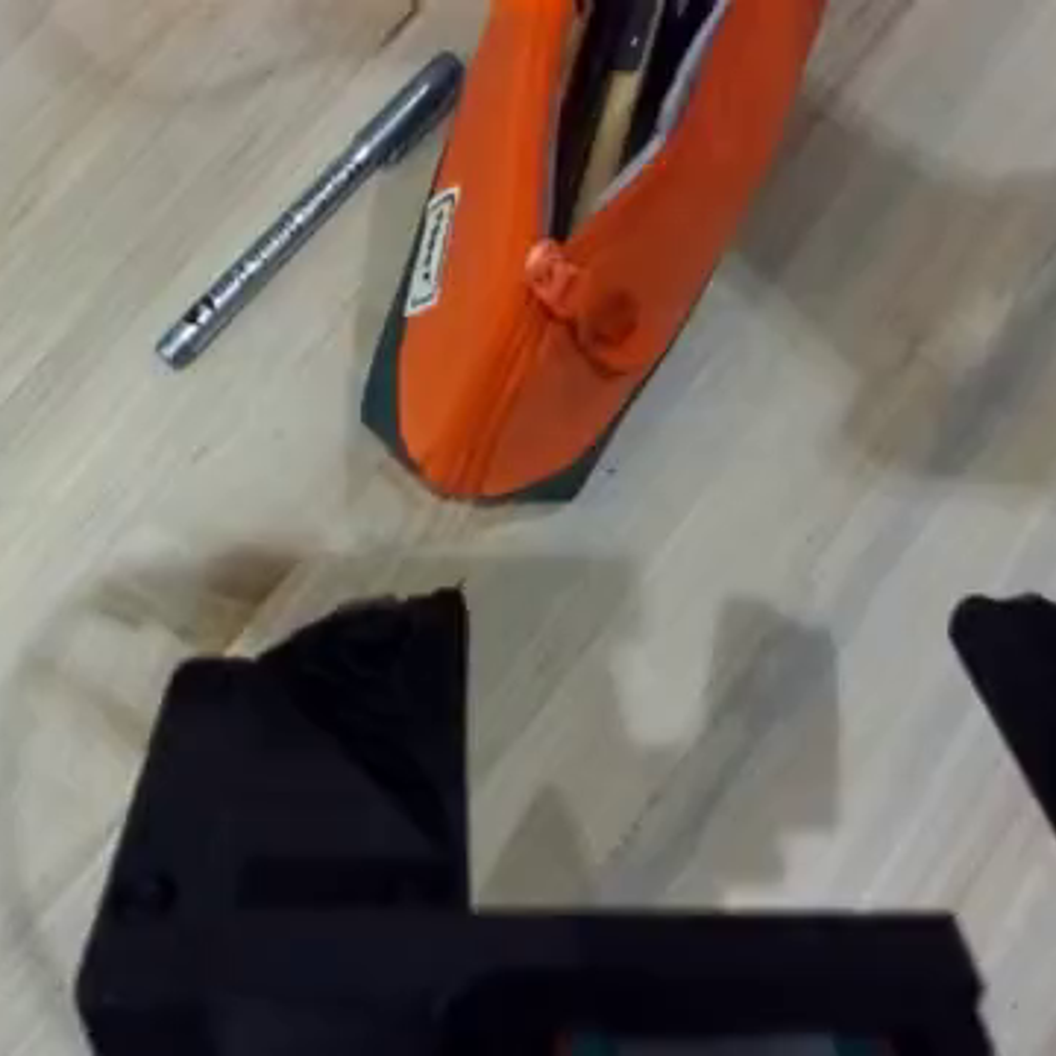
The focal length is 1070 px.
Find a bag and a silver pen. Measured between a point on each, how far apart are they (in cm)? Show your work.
Bag: at (550, 265), depth: about 26.6 cm
Silver pen: at (309, 215), depth: about 35.6 cm
Difference across the image: about 8.4 cm
Depth difference = 35.6 - 26.6 = 9.0 cm
Straight-line distance = sqrt(difference across the image^2 + depth difference^2) = sqrt(8.4^2 + 9.0^2) = 12.3 cm
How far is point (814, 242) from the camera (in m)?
0.377
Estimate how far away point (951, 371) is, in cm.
37.7
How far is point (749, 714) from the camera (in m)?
0.355
